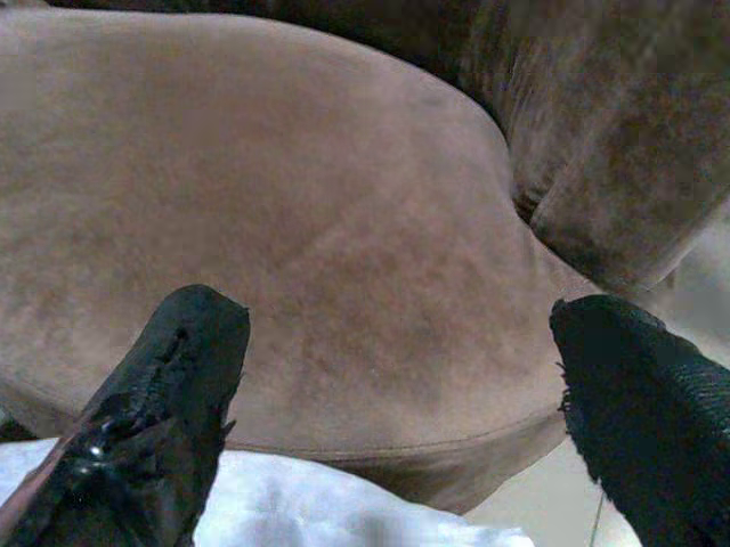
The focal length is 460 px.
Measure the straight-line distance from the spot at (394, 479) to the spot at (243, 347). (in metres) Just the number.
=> 0.179
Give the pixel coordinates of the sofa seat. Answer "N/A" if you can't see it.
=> (286, 206)
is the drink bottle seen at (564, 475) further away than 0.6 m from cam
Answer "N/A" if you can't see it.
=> N/A
